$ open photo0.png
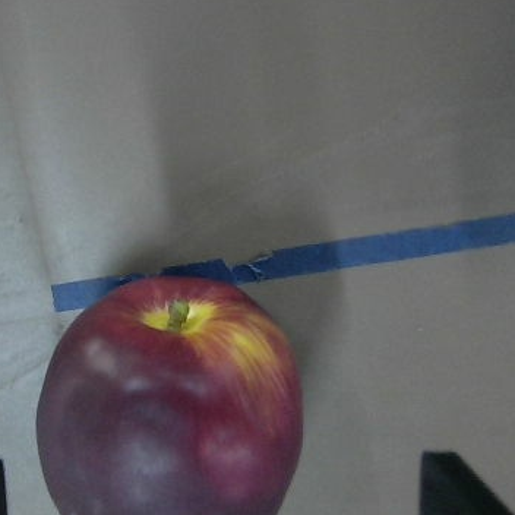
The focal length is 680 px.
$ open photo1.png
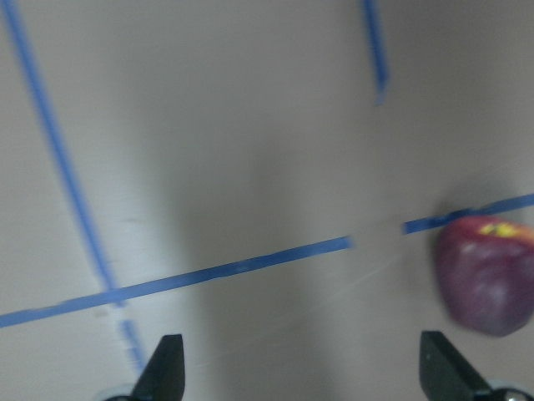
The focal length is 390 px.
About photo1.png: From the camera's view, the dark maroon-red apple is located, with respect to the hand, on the right.
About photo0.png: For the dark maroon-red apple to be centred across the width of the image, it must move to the right.
